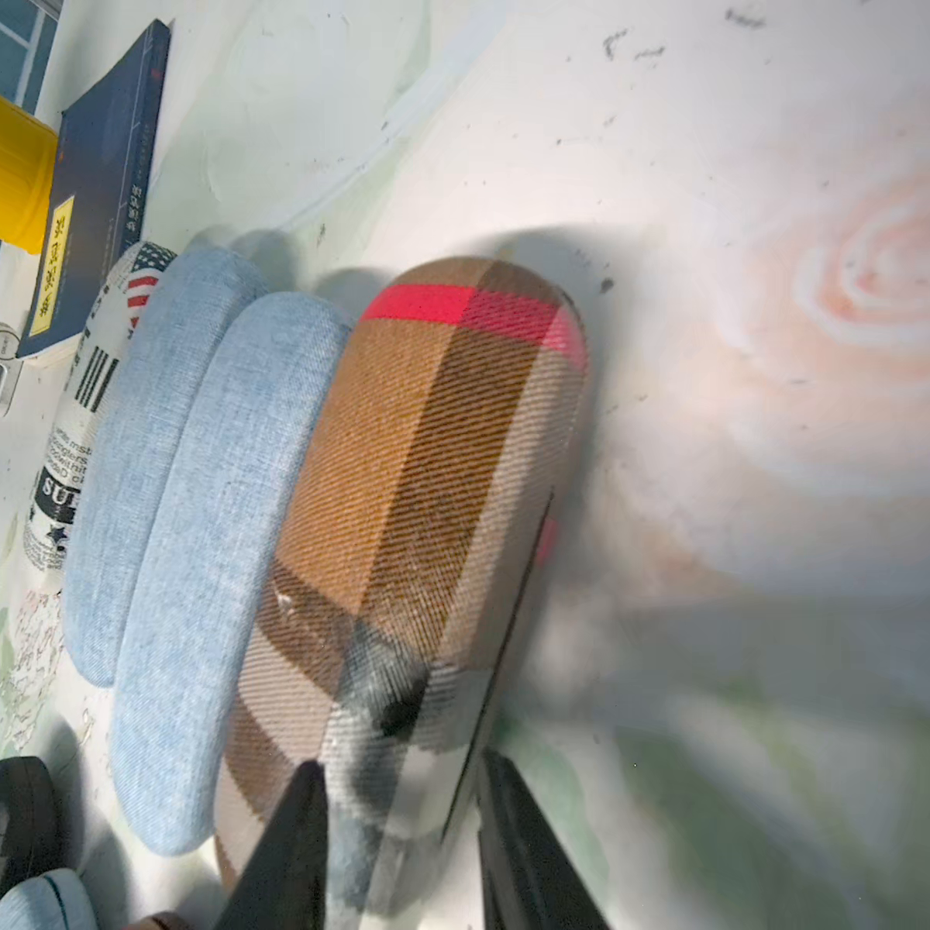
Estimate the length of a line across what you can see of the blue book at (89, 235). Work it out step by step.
Physical size ≈ 18.7 cm
Edges: (69, 344), (124, 55)
Apparent size = √((124 − 69)² + (344 − 55)²) = 294 px
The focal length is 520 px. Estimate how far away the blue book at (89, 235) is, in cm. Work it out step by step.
Depth = focal length × physical size ÷ apparent size = 520 × 18.7 ÷ 294 = 33.1 cm
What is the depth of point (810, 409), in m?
0.10
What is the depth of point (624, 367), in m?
0.12
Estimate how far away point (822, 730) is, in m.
0.09
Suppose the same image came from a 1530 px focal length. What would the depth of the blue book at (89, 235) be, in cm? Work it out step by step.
Depth = focal length × physical size ÷ apparent size = 1530 × 18.7 ÷ 294 = 97.3 cm
